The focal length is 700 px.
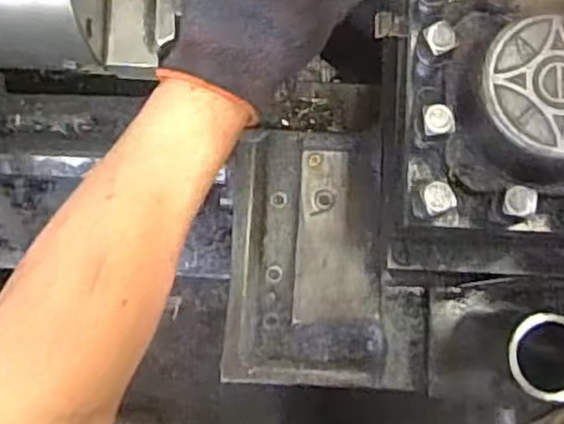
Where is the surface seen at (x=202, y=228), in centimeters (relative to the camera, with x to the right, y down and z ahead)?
(-7.4, 1.4, 68.3)

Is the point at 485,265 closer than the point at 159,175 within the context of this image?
No

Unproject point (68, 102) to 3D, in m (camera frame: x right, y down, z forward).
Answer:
(-0.193, -0.101, 0.644)

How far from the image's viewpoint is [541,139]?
35.5cm

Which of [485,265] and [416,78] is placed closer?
[416,78]

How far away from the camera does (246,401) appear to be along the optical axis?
1.42m

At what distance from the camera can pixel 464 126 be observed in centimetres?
39.1

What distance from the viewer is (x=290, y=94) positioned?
2.033 feet

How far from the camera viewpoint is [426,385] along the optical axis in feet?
1.79

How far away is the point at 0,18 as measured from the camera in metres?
0.43

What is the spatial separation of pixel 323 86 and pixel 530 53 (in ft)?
0.93

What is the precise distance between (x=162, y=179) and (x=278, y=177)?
20.4cm

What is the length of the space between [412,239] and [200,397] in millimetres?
1002

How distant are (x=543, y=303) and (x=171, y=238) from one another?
30.8 centimetres

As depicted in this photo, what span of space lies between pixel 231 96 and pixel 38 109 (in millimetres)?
284

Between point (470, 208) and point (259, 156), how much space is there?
0.769 ft

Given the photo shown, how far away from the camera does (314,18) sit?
1.402 ft

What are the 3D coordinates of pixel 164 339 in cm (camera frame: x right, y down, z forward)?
(-22.0, 23.8, 140.8)

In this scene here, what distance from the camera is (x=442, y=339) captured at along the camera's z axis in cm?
54.2

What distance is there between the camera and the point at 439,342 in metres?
0.54
